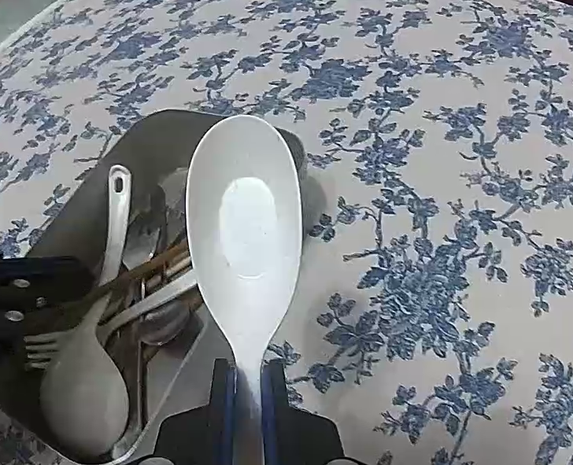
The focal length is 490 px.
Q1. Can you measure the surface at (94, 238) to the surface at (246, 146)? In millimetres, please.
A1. ~186mm

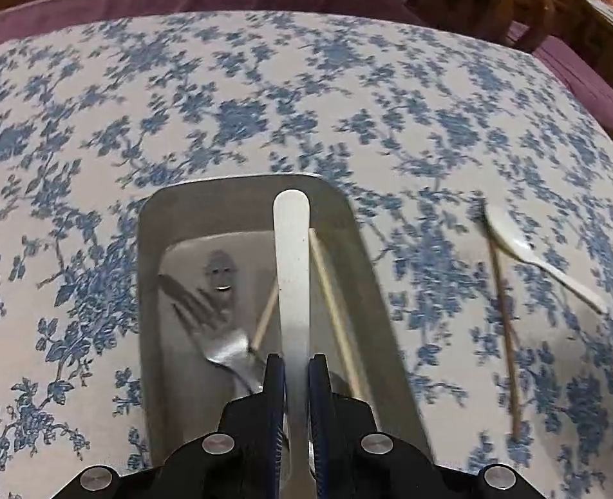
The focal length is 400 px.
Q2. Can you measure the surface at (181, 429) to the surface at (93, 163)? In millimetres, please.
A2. ~226mm

